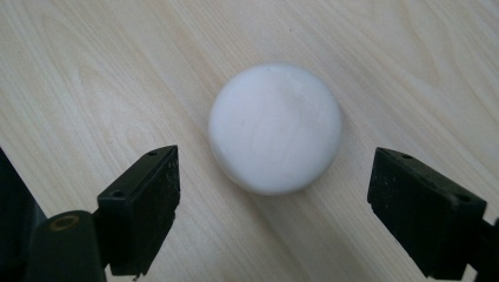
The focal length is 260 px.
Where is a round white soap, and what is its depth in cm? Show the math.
Pixel: (275, 115)
Opposite edges: (210, 129), (340, 129)
Size in pixels = 340 - 210 = 130 px
True size: about 6.1 cm
Distance = focal length * true size / size in pixels = 260 * 6.1 / 130 = 12.2 cm
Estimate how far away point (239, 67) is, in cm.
15.8
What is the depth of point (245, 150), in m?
0.117
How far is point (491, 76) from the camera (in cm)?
15.3
